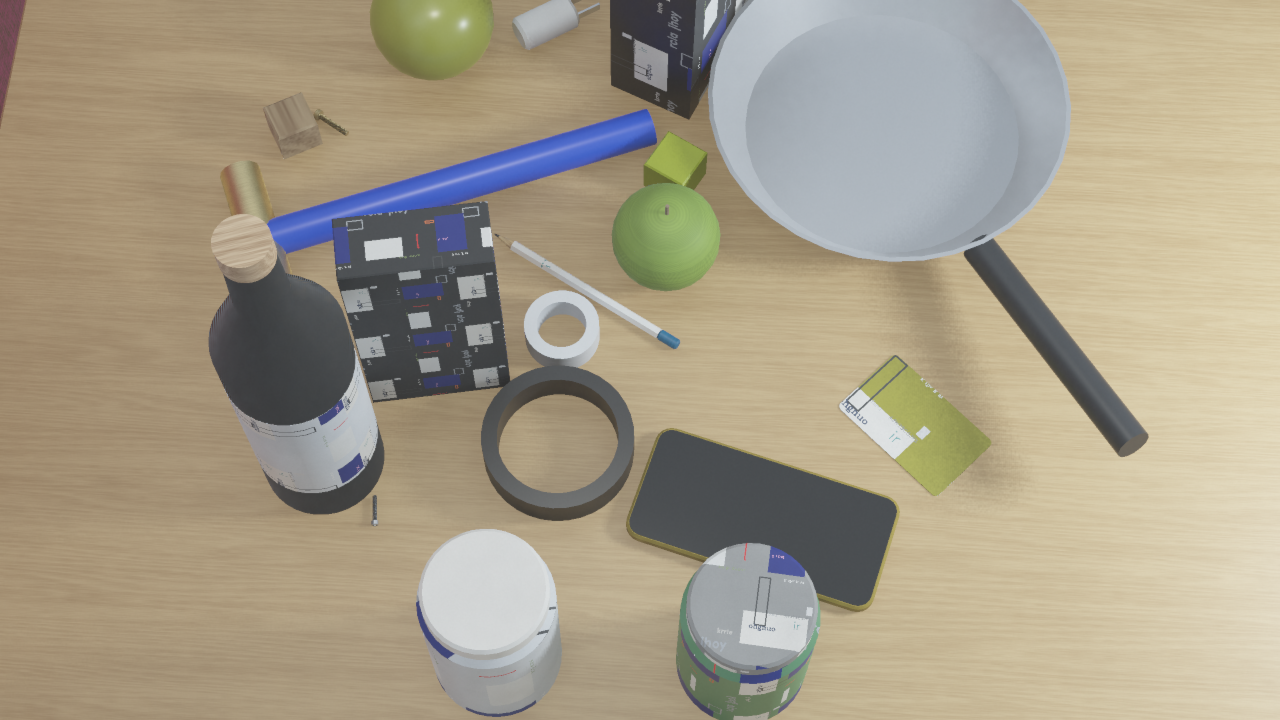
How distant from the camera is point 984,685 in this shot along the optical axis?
1.209 m

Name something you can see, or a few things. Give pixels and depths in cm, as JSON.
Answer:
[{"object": "pencil", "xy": [591, 292], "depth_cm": 130.5}, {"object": "pan", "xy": [907, 143], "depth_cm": 135.5}]

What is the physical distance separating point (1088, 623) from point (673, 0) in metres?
0.462

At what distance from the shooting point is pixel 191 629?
1.219 m

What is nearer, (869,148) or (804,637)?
(804,637)

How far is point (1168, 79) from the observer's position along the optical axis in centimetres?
138.2

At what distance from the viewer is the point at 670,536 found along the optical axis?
1.237 metres

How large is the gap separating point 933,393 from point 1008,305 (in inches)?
2.96

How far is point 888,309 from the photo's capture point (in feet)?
4.297

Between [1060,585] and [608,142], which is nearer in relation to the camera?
[1060,585]

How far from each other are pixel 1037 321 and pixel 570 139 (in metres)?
0.330

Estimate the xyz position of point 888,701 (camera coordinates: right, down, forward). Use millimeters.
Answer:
(150, 206, 1205)

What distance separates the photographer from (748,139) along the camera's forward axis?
4.448 feet

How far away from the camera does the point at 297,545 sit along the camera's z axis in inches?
48.88

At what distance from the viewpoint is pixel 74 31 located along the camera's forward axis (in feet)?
4.564

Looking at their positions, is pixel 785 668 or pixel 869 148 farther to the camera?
pixel 869 148

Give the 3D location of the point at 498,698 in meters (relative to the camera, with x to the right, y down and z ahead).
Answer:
(-0.082, 0.195, 1.153)

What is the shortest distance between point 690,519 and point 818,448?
0.318 feet
